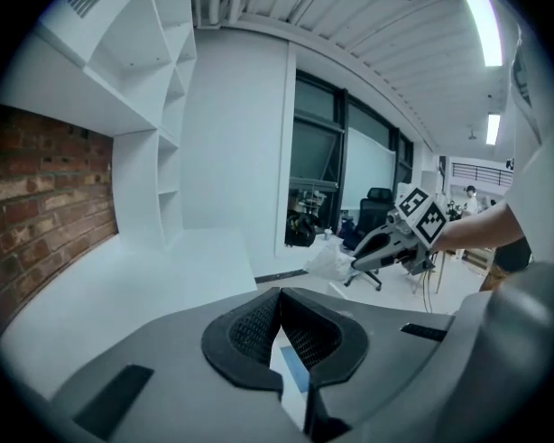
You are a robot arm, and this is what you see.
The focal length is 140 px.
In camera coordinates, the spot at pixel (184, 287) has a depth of 13 in.
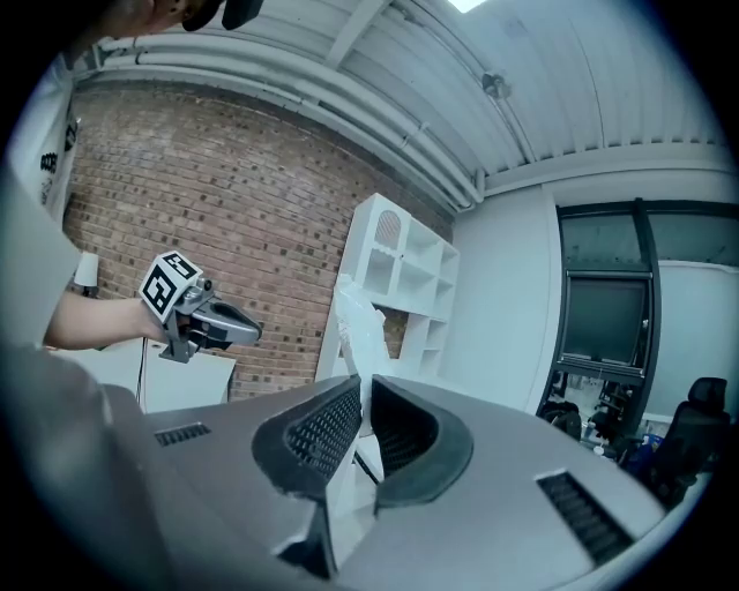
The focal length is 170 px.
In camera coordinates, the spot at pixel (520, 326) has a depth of 47 in.
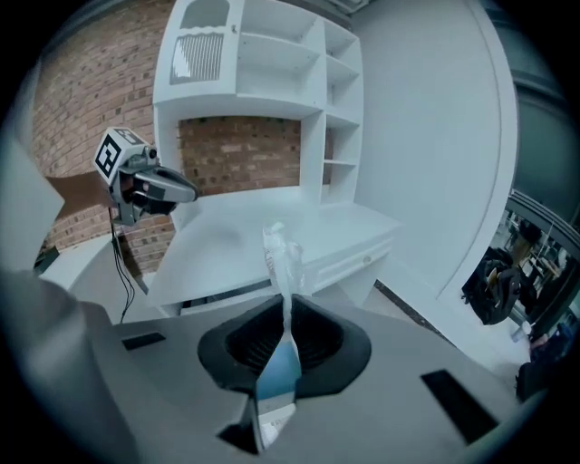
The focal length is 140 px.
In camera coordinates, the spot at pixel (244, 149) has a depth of 28 in.
